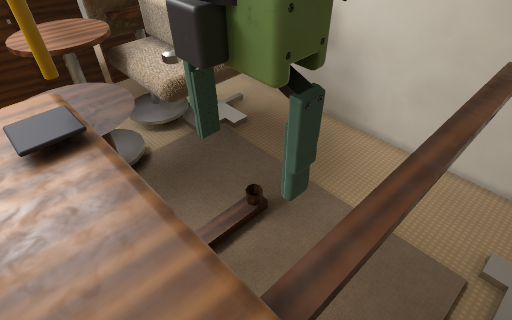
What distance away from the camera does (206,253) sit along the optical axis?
0.327 metres

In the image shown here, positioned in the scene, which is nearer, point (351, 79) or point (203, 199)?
point (203, 199)

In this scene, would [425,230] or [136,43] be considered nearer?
[425,230]

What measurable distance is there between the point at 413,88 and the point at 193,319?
149.9cm

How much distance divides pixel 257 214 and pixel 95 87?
80.6 cm

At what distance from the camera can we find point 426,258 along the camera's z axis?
116.0 centimetres

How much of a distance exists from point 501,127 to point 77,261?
1.526 meters

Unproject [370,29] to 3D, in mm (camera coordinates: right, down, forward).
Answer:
(535, -610, 1485)

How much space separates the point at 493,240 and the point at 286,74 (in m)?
1.428

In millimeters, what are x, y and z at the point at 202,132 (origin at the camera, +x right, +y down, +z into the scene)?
(-52, -27, 308)

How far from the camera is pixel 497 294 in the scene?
1.067 m

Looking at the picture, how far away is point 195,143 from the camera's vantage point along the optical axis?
5.594 ft

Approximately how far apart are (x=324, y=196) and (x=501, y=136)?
2.459 ft

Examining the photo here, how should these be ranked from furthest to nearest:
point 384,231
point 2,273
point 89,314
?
point 384,231, point 2,273, point 89,314

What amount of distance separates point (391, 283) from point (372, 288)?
7.2cm

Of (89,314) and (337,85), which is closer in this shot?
(89,314)

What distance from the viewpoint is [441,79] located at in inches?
53.46

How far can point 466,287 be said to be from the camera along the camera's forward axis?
108.7cm

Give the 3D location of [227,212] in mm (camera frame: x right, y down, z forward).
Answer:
(-115, 211, 1278)

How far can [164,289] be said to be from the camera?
29.5 cm

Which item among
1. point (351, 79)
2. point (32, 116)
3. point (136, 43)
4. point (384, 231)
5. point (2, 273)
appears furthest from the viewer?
point (351, 79)

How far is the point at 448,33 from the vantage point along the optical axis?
1.259 meters

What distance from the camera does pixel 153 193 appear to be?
39.8 cm
